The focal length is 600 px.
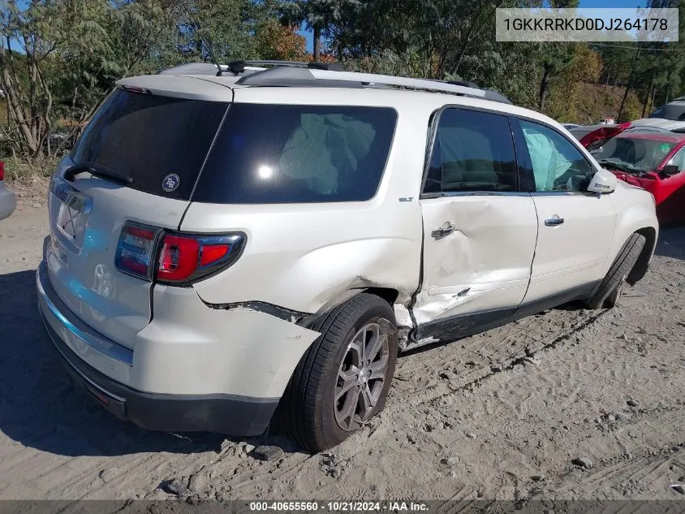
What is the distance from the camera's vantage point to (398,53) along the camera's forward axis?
20.3m

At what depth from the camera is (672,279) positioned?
21.1 feet

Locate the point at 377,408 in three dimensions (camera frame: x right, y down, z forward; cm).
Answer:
(19, 84, 330)

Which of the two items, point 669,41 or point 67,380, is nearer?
point 67,380

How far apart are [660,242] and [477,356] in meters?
5.38

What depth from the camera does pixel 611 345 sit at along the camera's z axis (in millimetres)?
4585

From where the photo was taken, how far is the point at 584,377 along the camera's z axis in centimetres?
402

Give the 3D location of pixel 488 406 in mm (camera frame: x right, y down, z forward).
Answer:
(870, 892, 3572)

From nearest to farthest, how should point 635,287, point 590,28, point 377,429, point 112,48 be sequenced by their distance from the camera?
point 377,429 → point 635,287 → point 112,48 → point 590,28

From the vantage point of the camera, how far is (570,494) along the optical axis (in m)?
2.81

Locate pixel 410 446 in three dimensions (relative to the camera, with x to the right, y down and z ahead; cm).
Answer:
(35, 99, 312)

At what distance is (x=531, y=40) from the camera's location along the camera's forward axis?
21.6m

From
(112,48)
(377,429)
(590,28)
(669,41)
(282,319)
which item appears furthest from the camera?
(669,41)

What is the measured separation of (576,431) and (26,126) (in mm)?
10261

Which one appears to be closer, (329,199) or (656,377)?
(329,199)

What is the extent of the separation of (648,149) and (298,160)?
25.8 feet

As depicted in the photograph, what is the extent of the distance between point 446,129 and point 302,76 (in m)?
0.95

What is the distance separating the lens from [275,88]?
2766 millimetres

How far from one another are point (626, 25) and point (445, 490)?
28423mm

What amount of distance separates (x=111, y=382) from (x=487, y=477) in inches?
71.2

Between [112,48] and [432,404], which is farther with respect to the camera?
[112,48]

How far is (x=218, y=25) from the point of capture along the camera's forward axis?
17393 millimetres

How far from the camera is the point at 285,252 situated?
256cm
